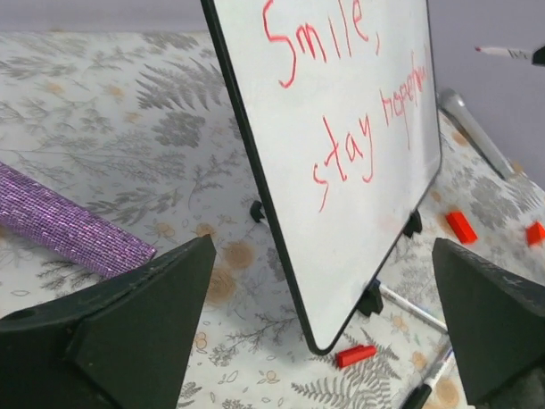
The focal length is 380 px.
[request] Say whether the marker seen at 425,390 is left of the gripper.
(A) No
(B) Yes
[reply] (A)
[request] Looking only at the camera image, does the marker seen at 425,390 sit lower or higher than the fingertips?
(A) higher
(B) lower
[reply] (B)
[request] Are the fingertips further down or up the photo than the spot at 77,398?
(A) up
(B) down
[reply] (A)
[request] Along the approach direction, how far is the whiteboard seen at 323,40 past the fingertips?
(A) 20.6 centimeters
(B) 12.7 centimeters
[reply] (A)
